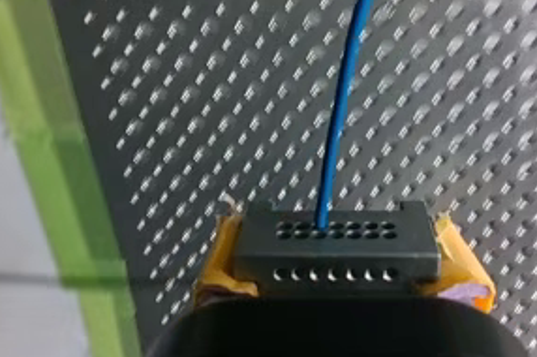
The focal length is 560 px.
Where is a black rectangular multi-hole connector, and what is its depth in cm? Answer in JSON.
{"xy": [372, 256], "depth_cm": 11.1}
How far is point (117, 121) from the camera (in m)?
0.356
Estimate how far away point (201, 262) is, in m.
0.391
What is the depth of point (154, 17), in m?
0.328
